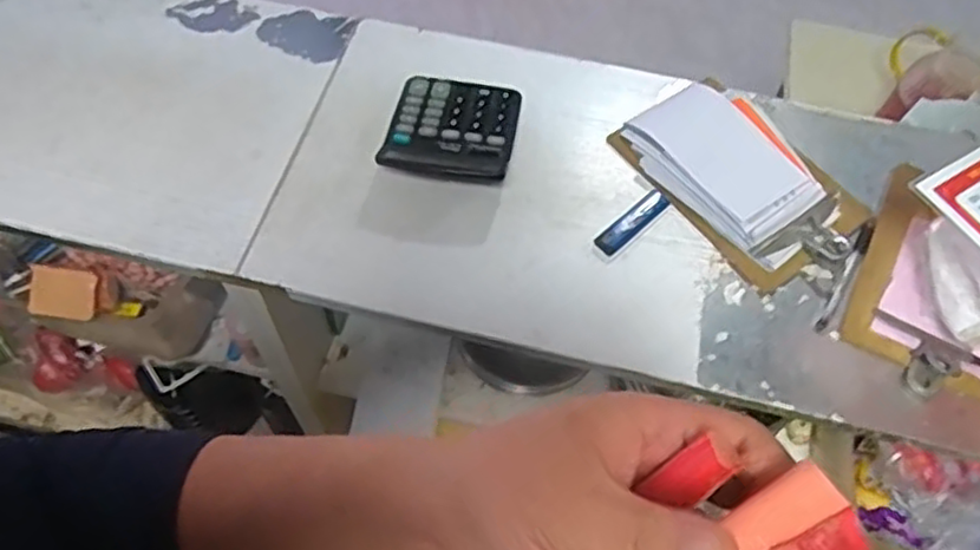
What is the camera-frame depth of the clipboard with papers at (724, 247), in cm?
71.3
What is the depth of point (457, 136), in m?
0.71
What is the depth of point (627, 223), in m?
0.69
